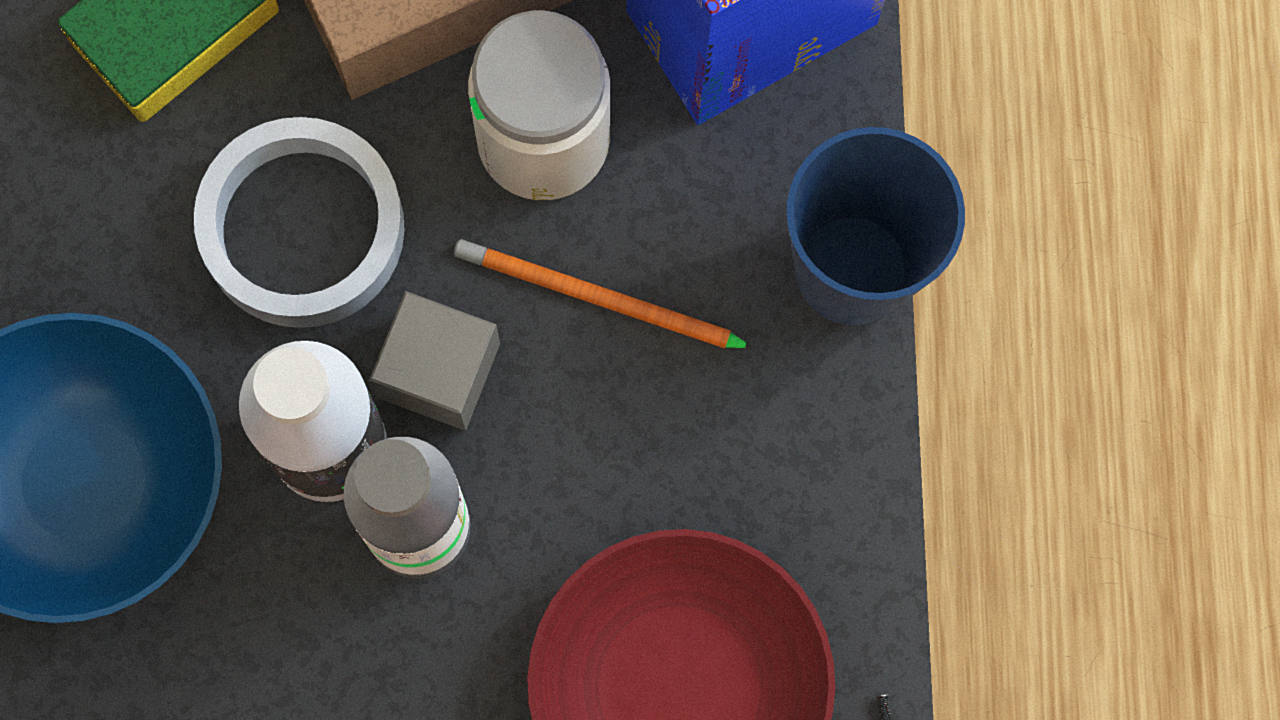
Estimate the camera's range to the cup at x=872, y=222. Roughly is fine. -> 45 inches
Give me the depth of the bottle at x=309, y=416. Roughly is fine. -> 39 inches
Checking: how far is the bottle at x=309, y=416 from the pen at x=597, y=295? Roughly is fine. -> 8 inches
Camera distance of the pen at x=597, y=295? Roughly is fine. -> 45 inches
